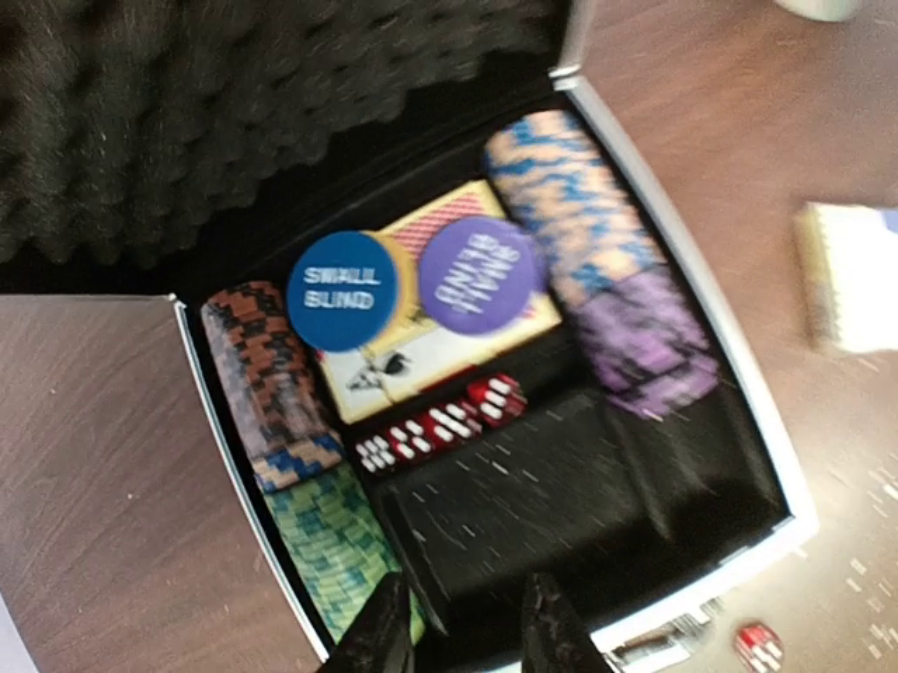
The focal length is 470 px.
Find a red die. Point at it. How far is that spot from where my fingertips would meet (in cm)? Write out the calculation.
Where the fingertips would meet: pixel (466, 595), depth ≈ 9.3 cm
Red die: pixel (497, 396), depth ≈ 17.7 cm
Forward = object depth - fingertip depth = 17.7 - 9.3 = 8.4 cm
Right of the fingertips ≈ 1.3 cm
Down from the fingertips ≈ -3.6 cm
Straight-line distance = √(forward² + right² + down²) = √(8.4² + 1.3² + (-3.6)²) = 9.2 cm
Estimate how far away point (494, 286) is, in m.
0.172
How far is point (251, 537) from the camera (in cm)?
21.2
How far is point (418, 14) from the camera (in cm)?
11.7
